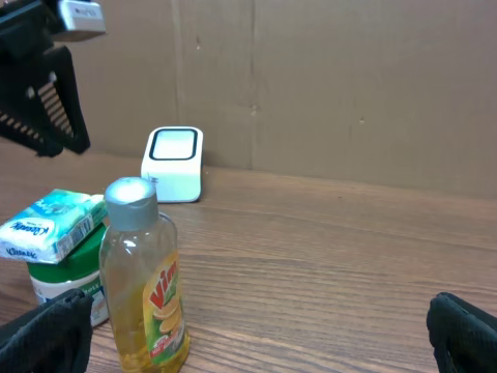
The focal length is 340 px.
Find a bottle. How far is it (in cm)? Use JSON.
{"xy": [139, 258], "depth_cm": 21.5}
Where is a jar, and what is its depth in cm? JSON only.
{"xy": [62, 276], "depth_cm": 26.8}
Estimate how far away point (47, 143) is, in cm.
27.6
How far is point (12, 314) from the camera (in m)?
0.319
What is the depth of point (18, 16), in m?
0.206
